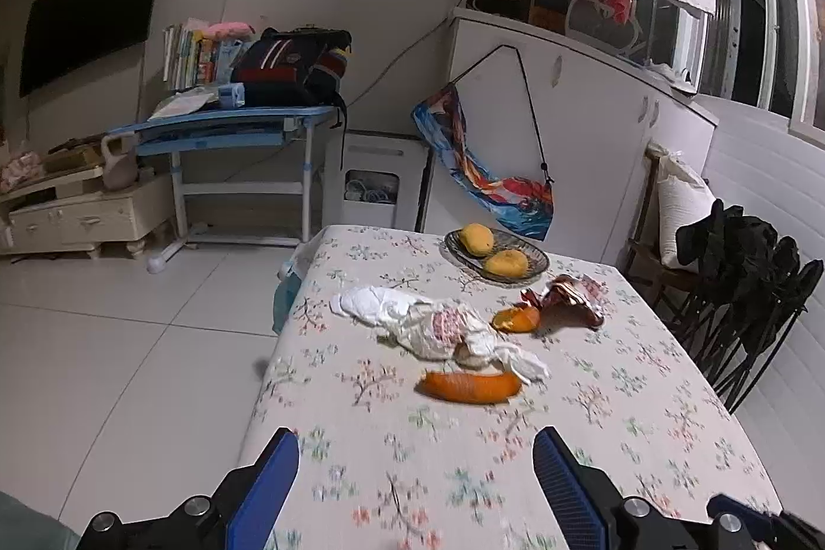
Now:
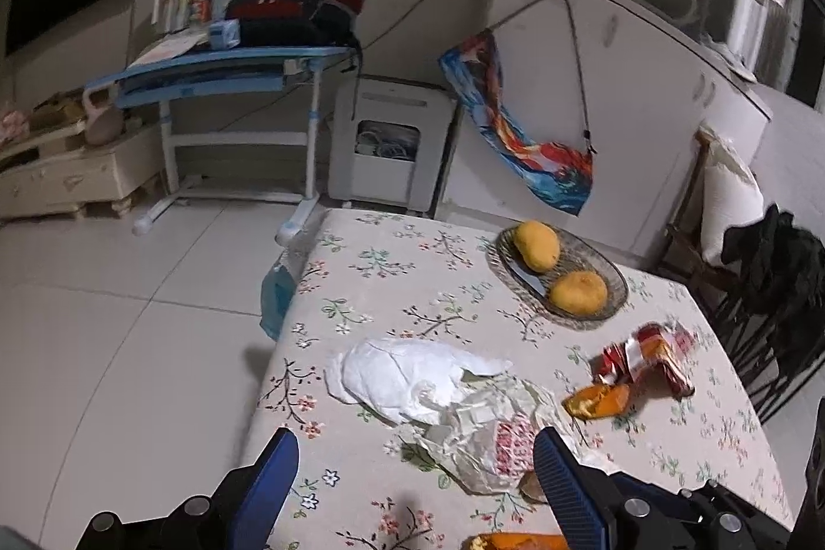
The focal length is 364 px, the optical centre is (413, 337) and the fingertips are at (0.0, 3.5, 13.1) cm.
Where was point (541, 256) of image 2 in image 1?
[478, 245]
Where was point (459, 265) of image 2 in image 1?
[419, 253]
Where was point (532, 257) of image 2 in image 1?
[472, 246]
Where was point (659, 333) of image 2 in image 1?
[566, 280]
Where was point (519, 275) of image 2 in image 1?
[462, 257]
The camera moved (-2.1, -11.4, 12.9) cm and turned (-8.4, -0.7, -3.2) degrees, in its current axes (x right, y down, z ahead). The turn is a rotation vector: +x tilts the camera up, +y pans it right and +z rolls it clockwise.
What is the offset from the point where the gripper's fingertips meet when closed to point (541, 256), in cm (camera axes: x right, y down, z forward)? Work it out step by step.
In image 1: (478, 245)
Lens distortion: small
Without the rotation = (478, 245) rotated by (8.4, 0.7, 3.2) degrees = (493, 190)
Shift in y = 190 − 256 = -66 px
Pixels from centre = 190 − 337 = -147 px
Depth = (focal length × move down − pixels from centre × move ahead) ÷ shift = (364 × (-11.4) − (-147) × 12.9) ÷ (-66) = (-4149.6 − (-1896.3)) ÷ (-66) = -2253.3 ÷ (-66) = 34.1 cm
Right of the camera ≈ 12.7 cm
Down from the camera ≈ -8.1 cm
From the fingertips = (right, down, depth) − fingertips = (12.7, -8.1, 34.1) − (0.0, 3.5, 13.1) = (12.7, -11.6, 21.0) cm
If I closed now, would that point be between the fingertips? no
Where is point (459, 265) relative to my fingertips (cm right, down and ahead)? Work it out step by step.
In image 1: (419, 253)
Lens distortion: small
Without the rotation = (419, 253) rotated by (8.4, 0.7, 3.2) degrees = (430, 195)
Shift in y = 195 − 265 = -70 px
Pixels from centre = 195 − 337 = -142 px
Depth = (focal length × move down − pixels from centre × move ahead) ÷ shift = (364 × (-11.4) − (-142) × 12.9) ÷ (-70) = (-4149.6 − (-1831.8)) ÷ (-70) = -2317.8 ÷ (-70) = 33.1 cm
Right of the camera ≈ 4.3 cm
Down from the camera ≈ -6.7 cm
From the fingertips = (right, down, depth) − fingertips = (4.3, -6.7, 33.1) − (0.0, 3.5, 13.1) = (4.3, -10.2, 20.0) cm
If I closed now, would that point be between the fingertips? no
